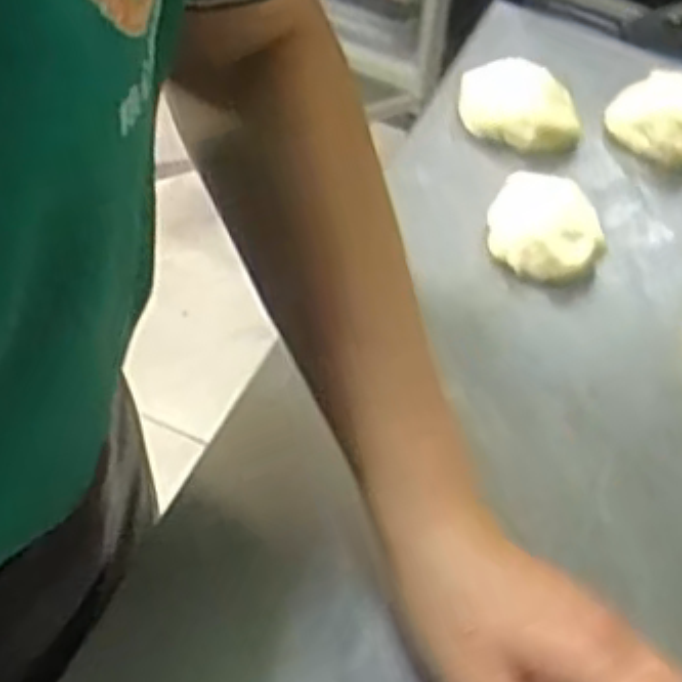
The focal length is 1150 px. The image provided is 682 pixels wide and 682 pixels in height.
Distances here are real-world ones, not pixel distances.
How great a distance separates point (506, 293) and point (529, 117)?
4.83 inches

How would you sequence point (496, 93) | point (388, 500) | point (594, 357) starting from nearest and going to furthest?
point (388, 500) → point (594, 357) → point (496, 93)

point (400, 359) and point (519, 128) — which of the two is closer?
point (400, 359)

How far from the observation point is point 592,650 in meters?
0.416

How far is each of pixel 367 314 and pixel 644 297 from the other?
25.9cm

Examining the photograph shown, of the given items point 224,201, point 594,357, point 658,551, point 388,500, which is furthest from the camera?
point 594,357

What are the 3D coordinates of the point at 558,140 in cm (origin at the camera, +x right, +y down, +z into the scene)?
(13.4, -12.4, 70.2)

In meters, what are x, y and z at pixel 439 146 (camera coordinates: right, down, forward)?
(0.061, -0.121, 0.710)

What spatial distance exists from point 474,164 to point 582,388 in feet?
0.509

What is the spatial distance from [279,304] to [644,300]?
0.266 m

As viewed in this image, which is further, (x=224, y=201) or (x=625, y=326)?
(x=625, y=326)

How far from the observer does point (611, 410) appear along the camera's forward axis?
0.622 meters

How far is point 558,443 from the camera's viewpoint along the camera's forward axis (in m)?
0.613

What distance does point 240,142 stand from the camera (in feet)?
1.543

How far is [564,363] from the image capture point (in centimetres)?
63.9

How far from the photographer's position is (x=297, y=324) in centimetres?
47.5

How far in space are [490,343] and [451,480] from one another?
0.699ft

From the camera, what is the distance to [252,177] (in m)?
0.471

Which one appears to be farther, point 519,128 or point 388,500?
point 519,128

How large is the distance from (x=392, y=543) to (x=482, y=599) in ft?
0.137

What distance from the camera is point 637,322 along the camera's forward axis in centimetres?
64.8

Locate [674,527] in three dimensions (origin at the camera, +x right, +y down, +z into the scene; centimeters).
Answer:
(17.2, 9.6, 58.5)

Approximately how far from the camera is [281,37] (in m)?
0.455
